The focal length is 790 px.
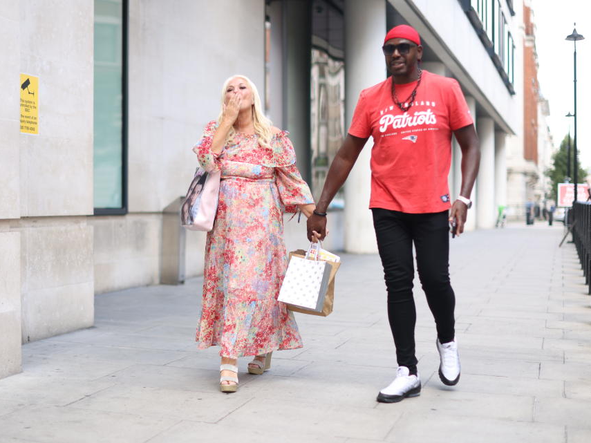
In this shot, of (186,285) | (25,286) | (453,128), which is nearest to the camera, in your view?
(453,128)

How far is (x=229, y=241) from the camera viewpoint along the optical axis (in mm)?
4776

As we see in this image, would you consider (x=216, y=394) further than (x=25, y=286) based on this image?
No

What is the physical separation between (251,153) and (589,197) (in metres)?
17.0

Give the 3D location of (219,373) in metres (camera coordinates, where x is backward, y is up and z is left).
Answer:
(-5.12, -0.99, 0.50)

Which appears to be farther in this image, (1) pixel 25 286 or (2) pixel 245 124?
(1) pixel 25 286

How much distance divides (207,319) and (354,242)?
1275 centimetres

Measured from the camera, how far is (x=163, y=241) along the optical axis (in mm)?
10711

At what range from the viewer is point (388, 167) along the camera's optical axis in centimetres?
438

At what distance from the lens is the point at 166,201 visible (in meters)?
10.9

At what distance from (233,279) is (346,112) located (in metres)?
13.2

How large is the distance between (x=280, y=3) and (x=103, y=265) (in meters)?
8.17

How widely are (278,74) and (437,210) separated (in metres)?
12.0

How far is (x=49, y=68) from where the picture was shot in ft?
20.7

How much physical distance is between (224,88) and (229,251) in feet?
3.29

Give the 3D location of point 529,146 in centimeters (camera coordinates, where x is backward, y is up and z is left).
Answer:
(-7657, 729, -2262)

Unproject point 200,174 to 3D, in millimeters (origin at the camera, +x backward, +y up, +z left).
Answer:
(-4860, 290, 590)

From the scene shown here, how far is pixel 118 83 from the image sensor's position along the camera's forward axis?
1000cm

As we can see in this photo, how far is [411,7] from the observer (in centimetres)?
1641

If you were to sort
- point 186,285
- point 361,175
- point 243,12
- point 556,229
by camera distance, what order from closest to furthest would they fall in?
1. point 186,285
2. point 243,12
3. point 361,175
4. point 556,229

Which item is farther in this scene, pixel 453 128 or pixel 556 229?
pixel 556 229

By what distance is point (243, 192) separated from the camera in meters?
4.81

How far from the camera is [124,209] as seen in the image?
997cm
